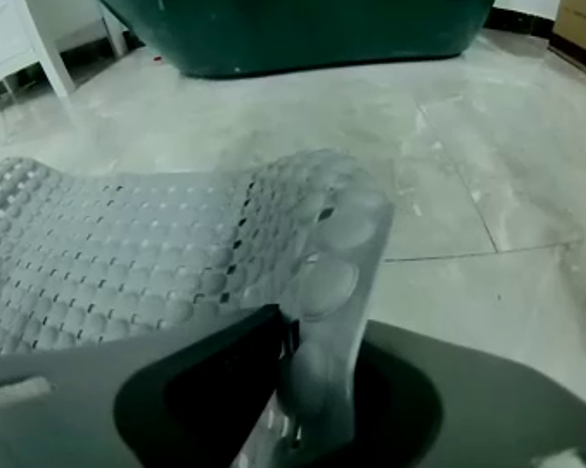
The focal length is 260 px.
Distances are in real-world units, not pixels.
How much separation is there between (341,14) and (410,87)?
19.1 cm

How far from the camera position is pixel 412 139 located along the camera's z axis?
12.75 inches

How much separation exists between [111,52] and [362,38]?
117.7 cm

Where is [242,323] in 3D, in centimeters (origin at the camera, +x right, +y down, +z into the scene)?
(-1.9, 3.4, 9.9)

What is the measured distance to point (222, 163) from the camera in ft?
1.077

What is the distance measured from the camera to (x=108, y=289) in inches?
8.97

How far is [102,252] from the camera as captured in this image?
0.254 meters

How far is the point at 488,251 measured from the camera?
0.222 metres

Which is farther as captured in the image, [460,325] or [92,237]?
[92,237]

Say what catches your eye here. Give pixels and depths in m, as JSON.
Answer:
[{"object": "mat", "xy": [89, 246], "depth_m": 0.260}]

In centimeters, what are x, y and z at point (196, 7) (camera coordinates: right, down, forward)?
(-17.7, -39.8, 34.5)

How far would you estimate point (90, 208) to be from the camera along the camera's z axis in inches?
11.70

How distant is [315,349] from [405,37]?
1.968 feet

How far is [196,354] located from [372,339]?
5.7 cm

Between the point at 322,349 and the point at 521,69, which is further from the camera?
the point at 521,69

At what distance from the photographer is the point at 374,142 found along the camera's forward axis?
1.067 feet

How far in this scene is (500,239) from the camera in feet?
0.743

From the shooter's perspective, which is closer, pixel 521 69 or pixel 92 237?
pixel 92 237
